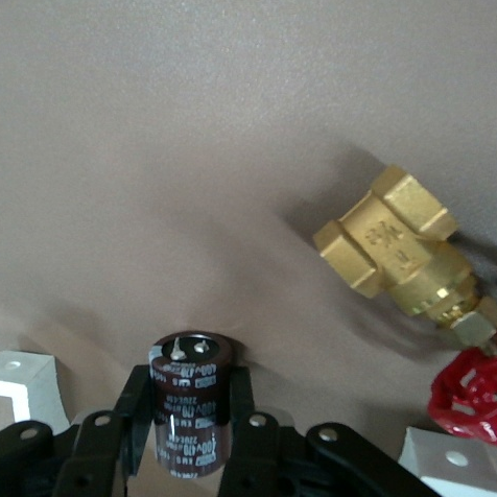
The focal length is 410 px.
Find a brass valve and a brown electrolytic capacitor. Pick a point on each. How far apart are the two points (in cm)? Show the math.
Brass valve: at (395, 247), depth: about 11.6 cm
Brown electrolytic capacitor: at (192, 378), depth: about 14.0 cm
Difference across the image: about 7.5 cm
Depth difference = 14.0 - 11.6 = 2.4 cm
Distance = sqrt(difference across the image^2 + depth difference^2) = sqrt(7.5^2 + 2.4^2) = 7.9 cm
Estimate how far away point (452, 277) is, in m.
0.114
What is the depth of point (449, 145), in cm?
12.6
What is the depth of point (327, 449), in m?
0.103
